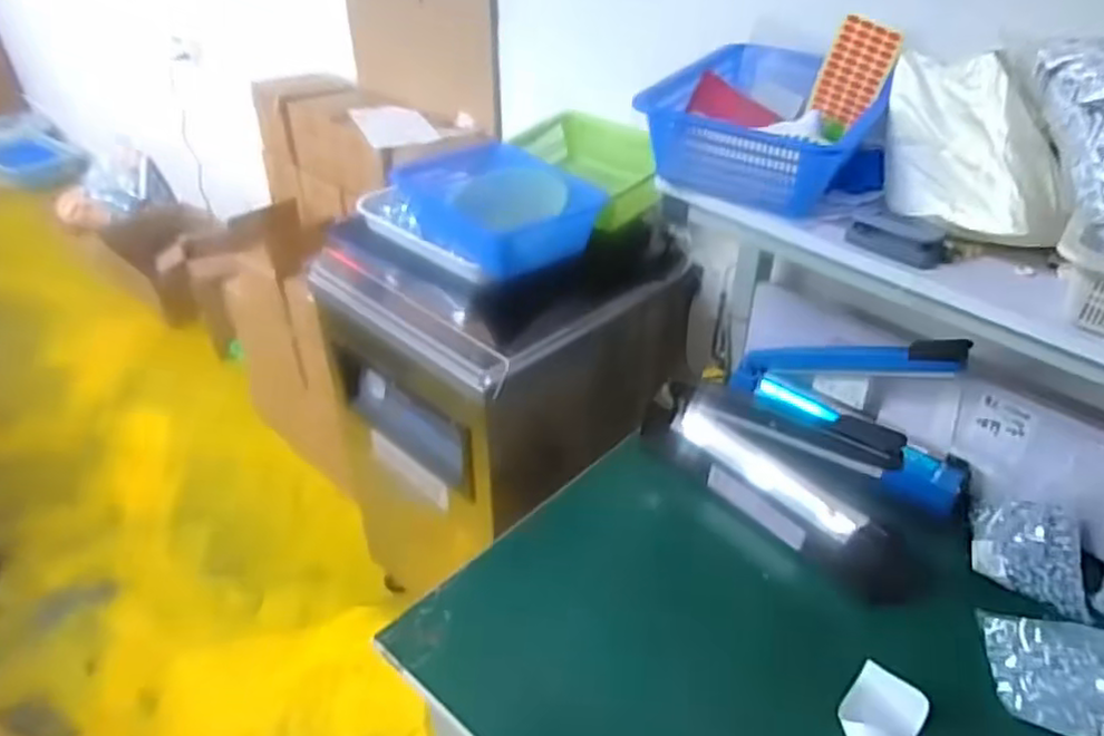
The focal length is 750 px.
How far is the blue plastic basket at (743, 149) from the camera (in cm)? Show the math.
Endpoints: (632, 107), (883, 136)
Actual size ≈ 32.9 cm
Size in pixels = √((883 − 632)² + (136 − 107)²) = 253 px
Depth = focal length × actual size ÷ size in pixels = 750 × 32.9 ÷ 253 = 97.5 cm
